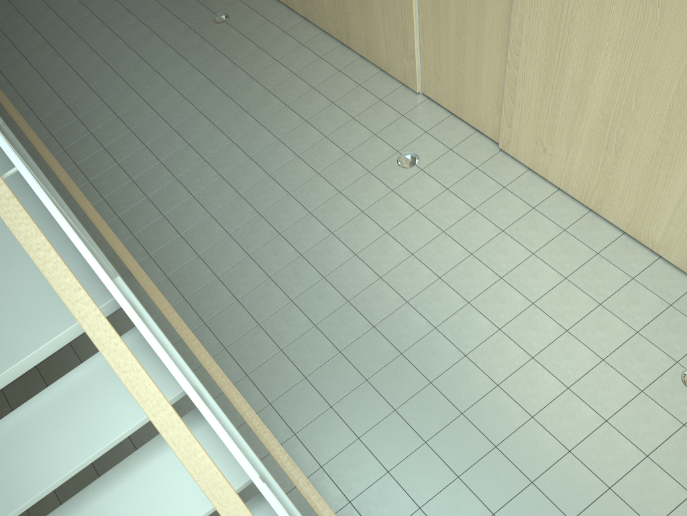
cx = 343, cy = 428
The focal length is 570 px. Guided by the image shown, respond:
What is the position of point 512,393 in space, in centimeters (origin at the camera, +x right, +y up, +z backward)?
(114, 24, -387)

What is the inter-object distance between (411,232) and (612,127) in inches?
60.4

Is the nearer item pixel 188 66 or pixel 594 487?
pixel 594 487

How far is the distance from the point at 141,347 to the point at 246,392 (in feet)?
4.99

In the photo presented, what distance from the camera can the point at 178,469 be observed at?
8.52 feet

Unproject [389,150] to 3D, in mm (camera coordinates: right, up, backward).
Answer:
(404, 2443, -5016)

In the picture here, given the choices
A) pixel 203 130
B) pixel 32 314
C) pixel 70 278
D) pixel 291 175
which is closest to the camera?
pixel 70 278

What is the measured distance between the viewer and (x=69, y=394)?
105 inches

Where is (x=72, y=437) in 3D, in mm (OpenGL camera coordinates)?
(-1223, -40, -2576)

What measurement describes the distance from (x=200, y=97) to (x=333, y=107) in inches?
57.4

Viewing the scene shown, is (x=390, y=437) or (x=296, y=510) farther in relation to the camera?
(x=390, y=437)

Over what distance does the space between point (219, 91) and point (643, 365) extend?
4.82 metres

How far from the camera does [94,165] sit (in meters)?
5.60

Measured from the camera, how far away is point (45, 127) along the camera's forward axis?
5.99m

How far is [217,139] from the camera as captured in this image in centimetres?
546

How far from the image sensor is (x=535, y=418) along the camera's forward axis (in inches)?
148

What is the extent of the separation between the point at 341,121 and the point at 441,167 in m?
1.14

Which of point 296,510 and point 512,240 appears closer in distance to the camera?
point 296,510

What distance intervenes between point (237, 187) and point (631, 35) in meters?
3.21

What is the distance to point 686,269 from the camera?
13.1ft

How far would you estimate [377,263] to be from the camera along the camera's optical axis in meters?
4.52

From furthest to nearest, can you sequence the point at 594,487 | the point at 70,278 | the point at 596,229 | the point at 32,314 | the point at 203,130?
the point at 203,130 > the point at 596,229 > the point at 594,487 > the point at 32,314 > the point at 70,278

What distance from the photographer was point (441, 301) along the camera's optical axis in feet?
14.0
